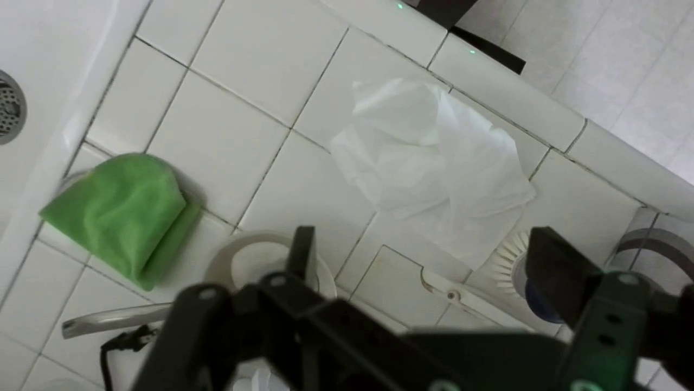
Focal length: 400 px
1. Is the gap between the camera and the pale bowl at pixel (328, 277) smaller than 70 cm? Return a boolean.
True
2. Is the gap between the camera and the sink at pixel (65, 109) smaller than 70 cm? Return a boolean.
True
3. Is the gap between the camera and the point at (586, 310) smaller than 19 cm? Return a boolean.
True
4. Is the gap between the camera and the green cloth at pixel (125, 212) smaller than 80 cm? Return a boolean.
True
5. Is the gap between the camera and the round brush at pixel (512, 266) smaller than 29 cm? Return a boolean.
False
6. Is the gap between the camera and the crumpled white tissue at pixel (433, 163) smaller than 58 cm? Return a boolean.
True
